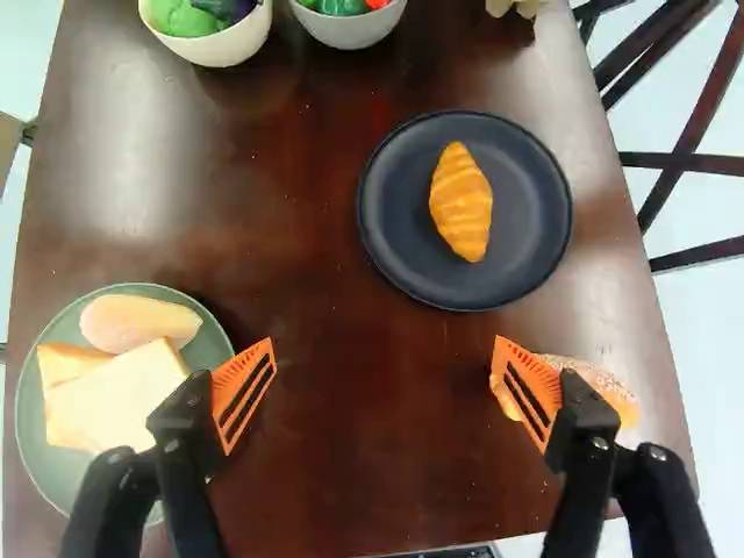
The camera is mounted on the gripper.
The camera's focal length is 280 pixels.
Input: Based on this photo, what's the distance between the counter and the round black plate in inches?
Output: 13.1 inches
Input: Estimate the distance from the camera to the counter. (Unit: inches)
Output: 11.7 inches
Input: What's the z-distance of the round black plate from the camera in inches?
Output: 13.2 inches
Input: Is the breadth of the round black plate smaller than 16 inches? True or false?
Output: true
